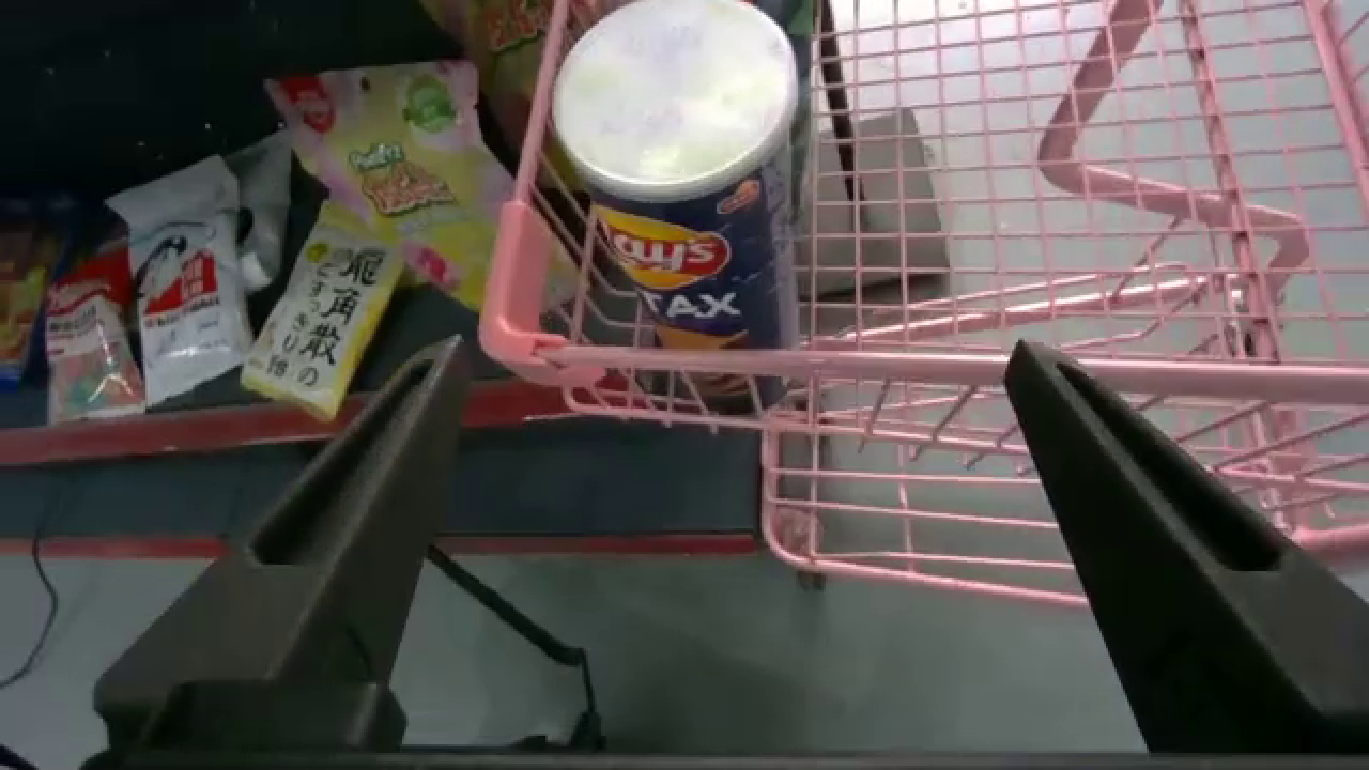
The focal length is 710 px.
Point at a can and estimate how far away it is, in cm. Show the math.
Pixel: (677, 82)
Endpoints: (580, 174), (788, 174)
Size in the image = 788 - 580 = 208 px
Physical size: about 6.0 cm
Distance from the camera = focal length * physical size / size in the image = 710 * 6.0 / 208 = 20.5 cm
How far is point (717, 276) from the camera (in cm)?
24.3
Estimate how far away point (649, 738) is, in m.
0.911
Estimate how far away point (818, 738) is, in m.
0.848
